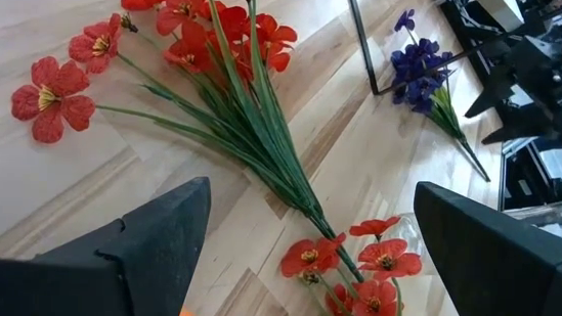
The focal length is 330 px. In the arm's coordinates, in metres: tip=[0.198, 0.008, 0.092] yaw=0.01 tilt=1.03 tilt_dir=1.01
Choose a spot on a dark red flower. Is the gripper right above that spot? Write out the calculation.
Dark red flower: pixel (44, 100)
Going straight down, the gripper lands at: (177, 237)
Error right in the picture ≈ -0.078 m
Error up in the picture ≈ 0.049 m
Picture right, in the arm's axes = (cos(yaw), sin(yaw)) = (cos(0.01), sin(0.01)) = (1.000, 0.010)
Picture up, in the arm's axes = (-sin(yaw), cos(yaw)) = (-0.010, 1.000)
Move = error right · picture right + error up · picture up = -0.078 · (1.000, 0.010) + 0.049 · (-0.010, 1.000) = (-0.078, 0.048) m
Goal = tip + move = (0.198, 0.008) + (-0.078, 0.048) = (0.120, 0.056) m
Distance to move = √((-0.078)² + 0.048²) = 0.092 m
Lined up (within 0.02 m)? 0.092 ≥ 0.02, so no
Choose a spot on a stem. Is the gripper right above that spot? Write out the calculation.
Stem: pixel (329, 288)
Going straight down, the gripper lands at: (177, 237)
Error right in the picture ≈ 0.113 m
Error up in the picture ≈ -0.023 m
Picture right, in the arm's axes = (cos(yaw), sin(yaw)) = (cos(0.01), sin(0.01)) = (1.000, 0.010)
Picture up, in the arm's axes = (-sin(yaw), cos(yaw)) = (-0.010, 1.000)
Move = error right · picture right + error up · picture up = 0.113 · (1.000, 0.010) + (-0.023) · (-0.010, 1.000) = (0.113, -0.022) m
Goal = tip + move = (0.198, 0.008) + (0.113, -0.022) = (0.311, -0.014) m
Distance to move = √(0.113² + (-0.022)²) = 0.115 m
Lined up (within 0.02 m)? 0.115 ≥ 0.02, so no
